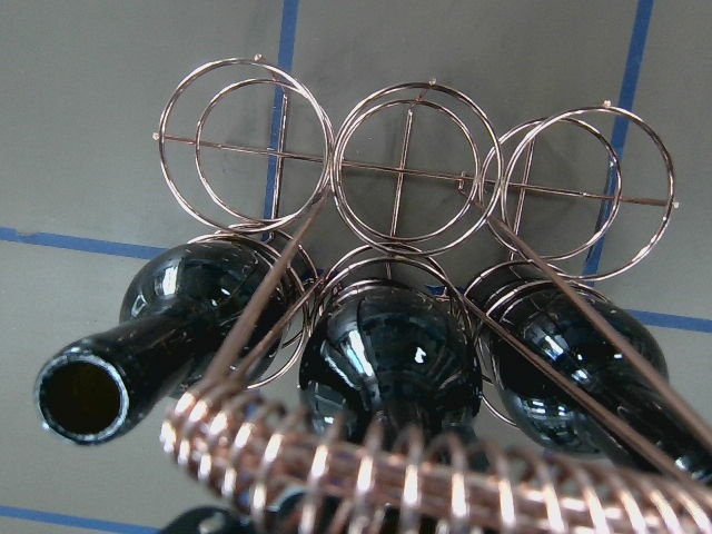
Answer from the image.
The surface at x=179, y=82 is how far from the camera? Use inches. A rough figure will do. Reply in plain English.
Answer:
Approximately 14 inches.
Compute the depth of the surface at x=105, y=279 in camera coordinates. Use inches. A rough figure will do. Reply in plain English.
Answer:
Around 15 inches.
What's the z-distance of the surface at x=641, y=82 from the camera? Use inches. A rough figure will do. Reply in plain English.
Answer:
14 inches or so.
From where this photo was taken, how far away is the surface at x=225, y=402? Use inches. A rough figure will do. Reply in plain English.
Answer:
Looks like 3 inches.
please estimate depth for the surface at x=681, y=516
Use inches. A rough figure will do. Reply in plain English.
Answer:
The camera is 3 inches from the surface at x=681, y=516.
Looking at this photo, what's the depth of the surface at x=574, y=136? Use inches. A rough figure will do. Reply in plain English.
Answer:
The depth is 14 inches.
